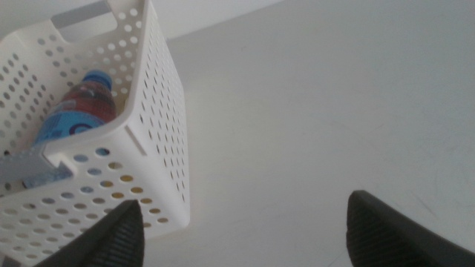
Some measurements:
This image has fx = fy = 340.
Looking at the image, how far left or right of the fingertips is the blue-capped bottle at (78, 118)? (in centimeters)
left 15.1 cm
sideways move needed to align with the dustbin at (160, 141)? (in centimeters)
left 6.6 cm
Checking: how far is the blue-capped bottle at (78, 118) from my camera right now? (in centimeters)
~31.3 cm
How much approach distance remains between the fingertips and the dustbin at (160, 141)? (in centimeters)
~15.4 cm
